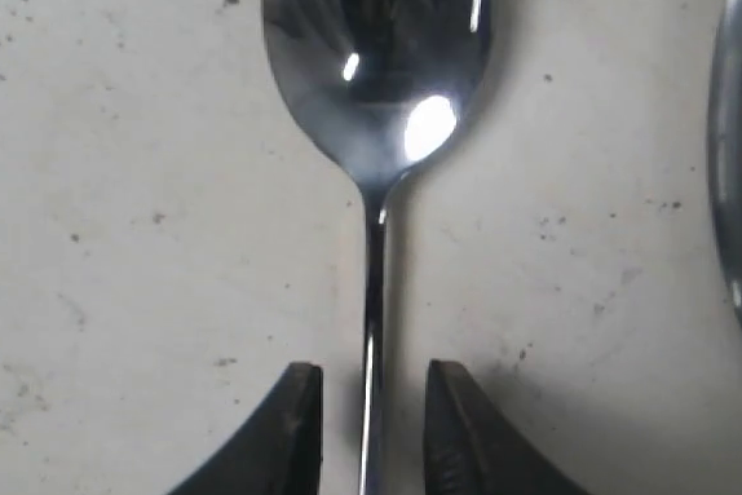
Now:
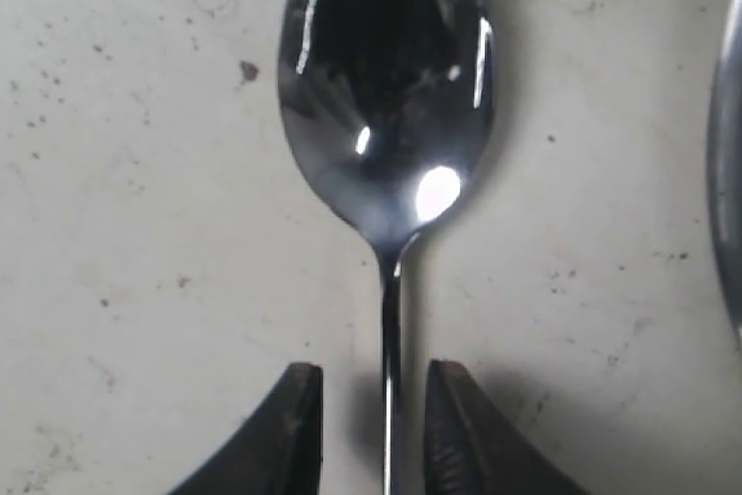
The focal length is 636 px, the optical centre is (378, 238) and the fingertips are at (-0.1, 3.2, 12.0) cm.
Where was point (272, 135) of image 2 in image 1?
[254, 63]
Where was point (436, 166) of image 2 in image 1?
[428, 96]
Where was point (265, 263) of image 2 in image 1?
[245, 200]
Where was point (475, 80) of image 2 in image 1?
[472, 0]
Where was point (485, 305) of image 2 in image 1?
[472, 251]
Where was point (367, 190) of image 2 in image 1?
[354, 123]
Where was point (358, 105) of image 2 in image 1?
[348, 22]
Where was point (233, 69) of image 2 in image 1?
out of view
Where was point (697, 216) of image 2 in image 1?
[693, 164]
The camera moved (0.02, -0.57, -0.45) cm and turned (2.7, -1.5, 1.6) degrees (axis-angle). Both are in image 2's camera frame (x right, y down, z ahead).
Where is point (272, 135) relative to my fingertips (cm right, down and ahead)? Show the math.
Same point in image 1: (254, 63)
Lens distortion: small
Corrected for the turn = (254, 63) rotated by (-2.7, 1.5, -1.6) degrees = (268, 99)
Parallax in y = 99 - 135 = -36 px
Pixels from centre = 99 - 238 = -139 px
Depth = (focal length * move down - pixels from centre * move ahead) / parallax = (636 * (-0.57) - (-139) * (-0.45)) / (-36) = (-362.52 - 62.55) / (-36) = -425.07 / (-36) = 11.8 cm
Right of the camera = (x - centre x) * depth / focal length = (272 - 378) * 11.8 / 636 = -2.0 cm
Down from the camera = (y - centre y) * depth / focal length = (135 - 238) * 11.8 / 636 = -1.9 cm
Offset = (right, down, depth) - fingertips = (-2.0, -1.9, 11.8) - (-0.1, 3.2, 12.0) = (-1.9, -5.1, -0.2) cm
Between the fingers? no
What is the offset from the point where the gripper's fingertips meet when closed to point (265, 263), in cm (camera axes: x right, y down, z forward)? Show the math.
Same point in image 1: (245, 200)
Lens distortion: small
Corrected for the turn = (245, 200) rotated by (-2.7, 1.5, -1.6) degrees = (262, 234)
Parallax in y = 234 - 263 = -29 px
Pixels from centre = 234 - 238 = -4 px
Depth = (focal length * move down - pixels from centre * move ahead) / parallax = (636 * (-0.57) - (-4) * (-0.45)) / (-29) = (-362.52 - 1.8) / (-29) = -364.32 / (-29) = 12.6 cm
Right of the camera = (x - centre x) * depth / focal length = (265 - 378) * 12.6 / 636 = -2.2 cm
Down from the camera = (y - centre y) * depth / focal length = (263 - 238) * 12.6 / 636 = 0.5 cm
Offset = (right, down, depth) - fingertips = (-2.2, 0.5, 12.6) - (-0.1, 3.2, 12.0) = (-2.1, -2.7, 0.6) cm
Between the fingers? no
